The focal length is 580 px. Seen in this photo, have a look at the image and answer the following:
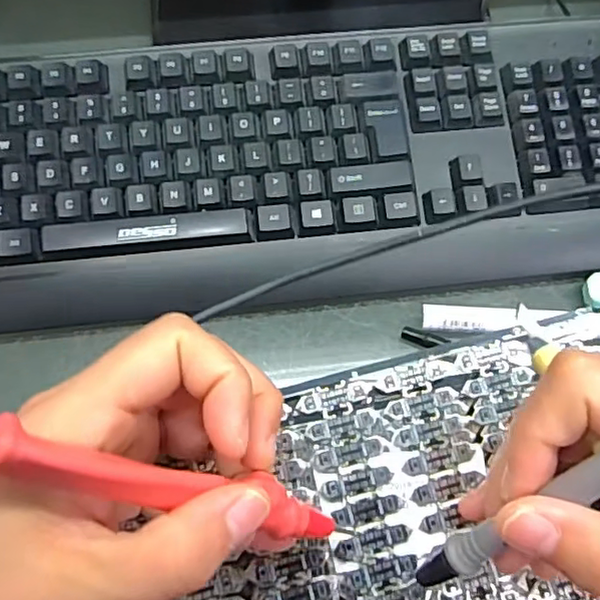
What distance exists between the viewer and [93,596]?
14.3cm

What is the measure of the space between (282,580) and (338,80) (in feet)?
0.900

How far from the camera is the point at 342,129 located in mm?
344

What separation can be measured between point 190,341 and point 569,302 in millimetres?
264

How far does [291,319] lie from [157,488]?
0.646ft

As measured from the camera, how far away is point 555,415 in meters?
0.153

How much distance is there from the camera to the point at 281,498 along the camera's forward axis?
0.176 m

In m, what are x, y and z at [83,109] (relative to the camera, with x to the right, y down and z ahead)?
(-0.123, -0.108, 0.347)

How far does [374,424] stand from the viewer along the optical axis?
22.3 cm

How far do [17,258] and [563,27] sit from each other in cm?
36.0

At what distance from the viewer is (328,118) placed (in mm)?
345

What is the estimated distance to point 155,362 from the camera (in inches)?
6.32

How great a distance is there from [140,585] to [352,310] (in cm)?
22.4

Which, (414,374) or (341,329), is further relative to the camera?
(341,329)

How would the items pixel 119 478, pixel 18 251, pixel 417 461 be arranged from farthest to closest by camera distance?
pixel 18 251 → pixel 417 461 → pixel 119 478

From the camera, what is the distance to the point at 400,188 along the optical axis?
33.7 centimetres

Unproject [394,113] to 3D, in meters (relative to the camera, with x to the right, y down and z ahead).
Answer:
(0.056, -0.109, 0.348)

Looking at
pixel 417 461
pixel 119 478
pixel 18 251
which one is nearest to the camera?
pixel 119 478

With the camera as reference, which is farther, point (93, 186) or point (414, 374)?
point (93, 186)

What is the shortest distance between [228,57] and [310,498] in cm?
26.0

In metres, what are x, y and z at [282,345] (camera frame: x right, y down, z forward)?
(-0.009, 0.027, 0.337)

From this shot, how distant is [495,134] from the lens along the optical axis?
0.348m

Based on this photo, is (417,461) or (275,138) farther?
(275,138)
